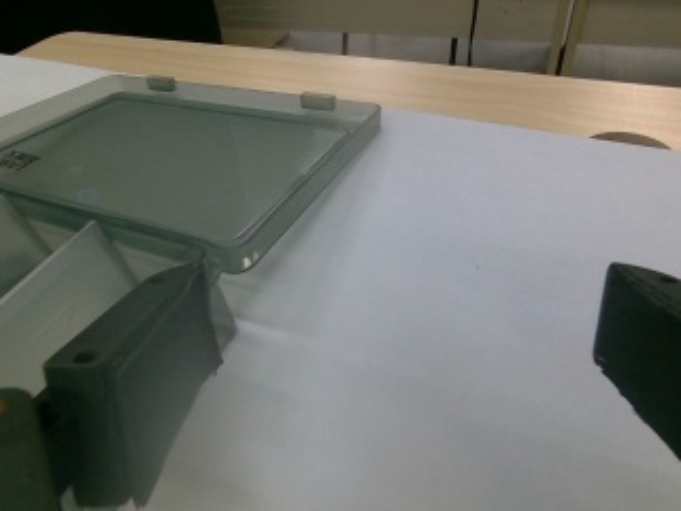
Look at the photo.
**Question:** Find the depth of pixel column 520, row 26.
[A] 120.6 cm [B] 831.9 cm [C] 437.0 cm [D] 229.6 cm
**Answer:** A

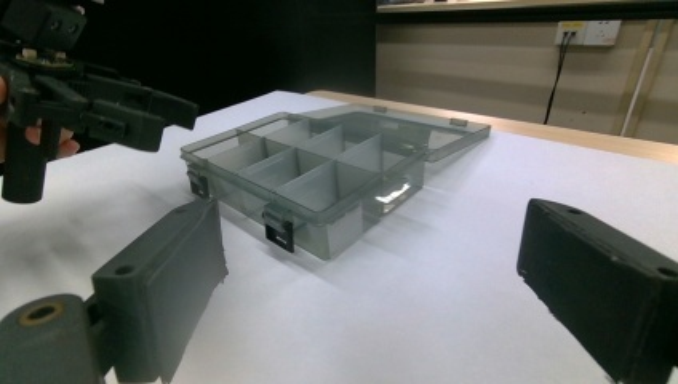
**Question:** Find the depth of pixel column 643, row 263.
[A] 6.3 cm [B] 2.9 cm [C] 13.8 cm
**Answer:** A

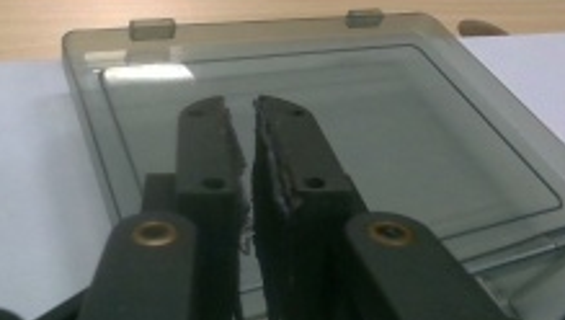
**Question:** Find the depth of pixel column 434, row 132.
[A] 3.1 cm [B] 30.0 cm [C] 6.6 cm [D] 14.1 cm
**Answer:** B

